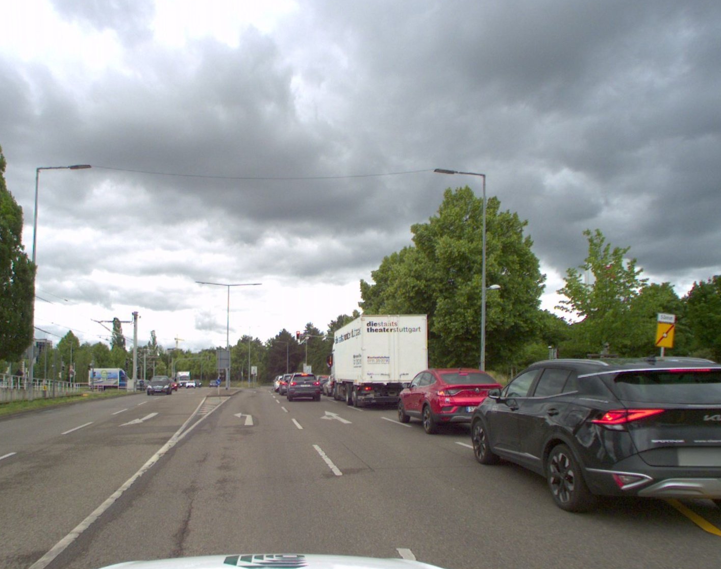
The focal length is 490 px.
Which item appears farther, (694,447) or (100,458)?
(100,458)

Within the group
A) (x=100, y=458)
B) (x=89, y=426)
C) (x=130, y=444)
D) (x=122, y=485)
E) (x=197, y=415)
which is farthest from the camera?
(x=197, y=415)

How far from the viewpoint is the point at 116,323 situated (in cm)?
4562

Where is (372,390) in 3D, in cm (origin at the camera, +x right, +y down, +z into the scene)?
(44, 416, 1988)

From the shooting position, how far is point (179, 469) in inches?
274

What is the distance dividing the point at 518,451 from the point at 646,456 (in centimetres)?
193

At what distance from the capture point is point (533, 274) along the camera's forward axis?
1306 inches

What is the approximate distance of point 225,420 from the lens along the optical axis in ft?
48.2

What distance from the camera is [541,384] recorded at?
21.7ft

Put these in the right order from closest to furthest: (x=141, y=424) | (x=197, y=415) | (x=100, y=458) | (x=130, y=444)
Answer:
(x=100, y=458) → (x=130, y=444) → (x=141, y=424) → (x=197, y=415)

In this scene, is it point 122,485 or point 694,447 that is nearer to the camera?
point 694,447

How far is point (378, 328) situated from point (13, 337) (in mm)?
14504

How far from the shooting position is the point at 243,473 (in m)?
6.81

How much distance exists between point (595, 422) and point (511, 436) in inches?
75.0

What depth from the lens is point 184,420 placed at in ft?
48.3

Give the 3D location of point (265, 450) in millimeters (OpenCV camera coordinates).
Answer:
(-1780, 3089, 8951)

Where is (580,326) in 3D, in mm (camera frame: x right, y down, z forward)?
(7721, 1656, 19896)

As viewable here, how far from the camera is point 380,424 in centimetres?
1385

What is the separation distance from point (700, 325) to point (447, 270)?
3216 cm

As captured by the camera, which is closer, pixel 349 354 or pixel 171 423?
pixel 171 423

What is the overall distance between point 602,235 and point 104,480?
1817cm

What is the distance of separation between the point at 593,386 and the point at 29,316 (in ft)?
66.2

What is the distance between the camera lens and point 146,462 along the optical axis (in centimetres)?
746
